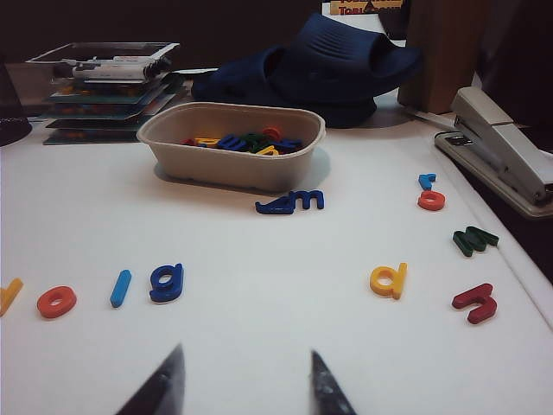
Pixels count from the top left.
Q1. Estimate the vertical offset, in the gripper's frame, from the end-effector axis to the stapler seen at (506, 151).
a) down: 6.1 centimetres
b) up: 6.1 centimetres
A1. a)

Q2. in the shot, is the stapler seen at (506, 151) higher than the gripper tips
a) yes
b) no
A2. a)

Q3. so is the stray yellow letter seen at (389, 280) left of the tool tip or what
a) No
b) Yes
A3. a)

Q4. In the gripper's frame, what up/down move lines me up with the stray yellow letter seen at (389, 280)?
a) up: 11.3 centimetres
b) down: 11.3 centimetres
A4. b)

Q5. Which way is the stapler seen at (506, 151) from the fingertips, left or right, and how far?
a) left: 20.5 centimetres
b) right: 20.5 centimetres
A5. b)

